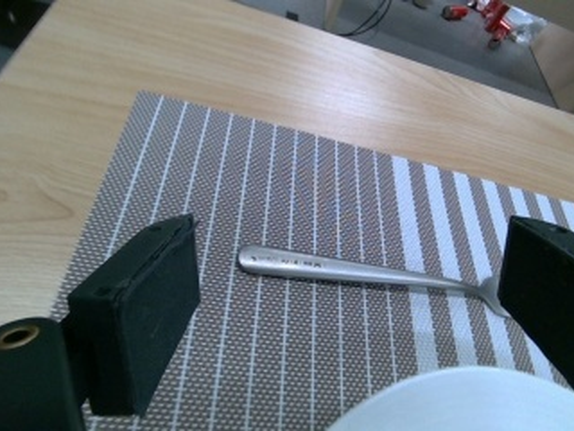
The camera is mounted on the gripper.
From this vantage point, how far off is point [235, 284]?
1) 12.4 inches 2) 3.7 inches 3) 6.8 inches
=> 3) 6.8 inches
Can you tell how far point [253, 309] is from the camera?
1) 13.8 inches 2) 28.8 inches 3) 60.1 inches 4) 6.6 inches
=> 4) 6.6 inches
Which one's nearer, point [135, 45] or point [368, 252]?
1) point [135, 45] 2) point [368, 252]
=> 2) point [368, 252]
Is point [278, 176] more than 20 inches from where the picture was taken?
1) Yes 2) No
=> 2) No
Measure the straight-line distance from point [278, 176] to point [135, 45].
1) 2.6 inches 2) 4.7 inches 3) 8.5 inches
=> 2) 4.7 inches
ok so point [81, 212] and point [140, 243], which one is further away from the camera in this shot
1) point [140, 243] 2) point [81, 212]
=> 2) point [81, 212]
